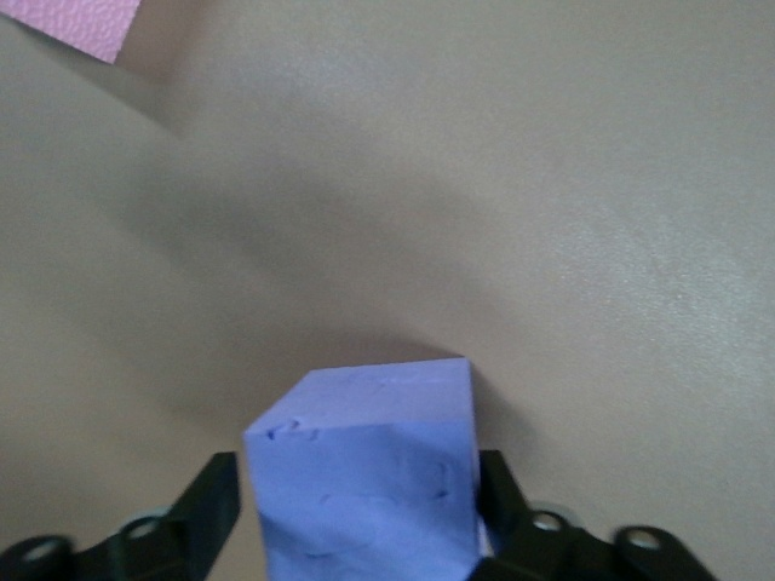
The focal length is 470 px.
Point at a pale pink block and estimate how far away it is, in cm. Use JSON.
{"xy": [92, 24], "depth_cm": 16.7}
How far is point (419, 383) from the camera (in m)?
0.147
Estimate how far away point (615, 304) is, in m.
0.160
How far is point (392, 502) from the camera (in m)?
0.117
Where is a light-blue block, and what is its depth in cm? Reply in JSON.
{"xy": [365, 466], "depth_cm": 11.7}
